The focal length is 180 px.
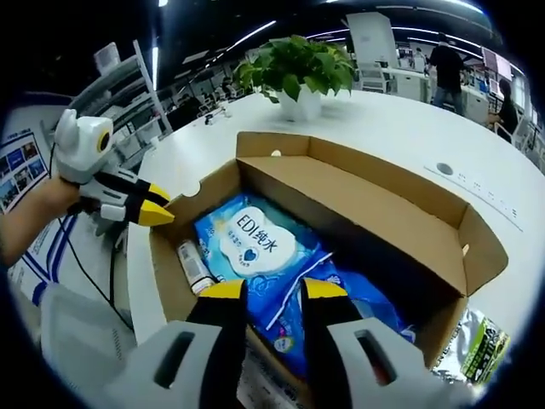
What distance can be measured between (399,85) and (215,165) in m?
2.970

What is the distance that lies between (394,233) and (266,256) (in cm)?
12.4

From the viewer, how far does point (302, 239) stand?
177 mm

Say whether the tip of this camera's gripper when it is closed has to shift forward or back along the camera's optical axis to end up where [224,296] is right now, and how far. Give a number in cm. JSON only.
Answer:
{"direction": "back", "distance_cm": 4.2}

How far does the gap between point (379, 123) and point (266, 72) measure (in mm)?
358

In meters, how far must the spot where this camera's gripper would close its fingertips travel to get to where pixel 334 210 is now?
0.061

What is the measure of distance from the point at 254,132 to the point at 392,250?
232mm

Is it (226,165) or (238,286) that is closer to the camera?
(238,286)

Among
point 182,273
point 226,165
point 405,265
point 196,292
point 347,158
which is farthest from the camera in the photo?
point 347,158

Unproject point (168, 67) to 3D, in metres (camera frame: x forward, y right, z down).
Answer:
(4.019, -3.555, -4.540)

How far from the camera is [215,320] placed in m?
0.065

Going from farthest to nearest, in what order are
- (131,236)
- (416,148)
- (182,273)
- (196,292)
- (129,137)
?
(129,137) → (131,236) → (416,148) → (182,273) → (196,292)

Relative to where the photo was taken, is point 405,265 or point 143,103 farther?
point 143,103

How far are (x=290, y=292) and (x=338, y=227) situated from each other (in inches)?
2.59

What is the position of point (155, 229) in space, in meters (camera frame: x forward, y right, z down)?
(0.197, -0.154, 0.037)

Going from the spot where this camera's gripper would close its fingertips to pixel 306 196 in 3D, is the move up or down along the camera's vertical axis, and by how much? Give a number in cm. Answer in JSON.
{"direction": "up", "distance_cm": 6.0}

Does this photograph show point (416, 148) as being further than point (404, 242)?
Yes

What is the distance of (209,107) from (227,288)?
5.977 metres

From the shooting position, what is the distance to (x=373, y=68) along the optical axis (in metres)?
2.012

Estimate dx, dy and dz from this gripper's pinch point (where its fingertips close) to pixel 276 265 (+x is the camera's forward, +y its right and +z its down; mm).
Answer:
(41, -8, 7)

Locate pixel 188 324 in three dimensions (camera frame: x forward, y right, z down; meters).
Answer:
(0.058, -0.037, 0.053)

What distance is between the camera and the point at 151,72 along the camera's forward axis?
11.599 ft

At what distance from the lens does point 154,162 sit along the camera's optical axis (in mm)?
779

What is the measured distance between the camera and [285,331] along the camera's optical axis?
109 millimetres

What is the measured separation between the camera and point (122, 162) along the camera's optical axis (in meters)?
1.620

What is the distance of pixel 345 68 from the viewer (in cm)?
38.6

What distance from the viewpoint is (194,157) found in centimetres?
58.4
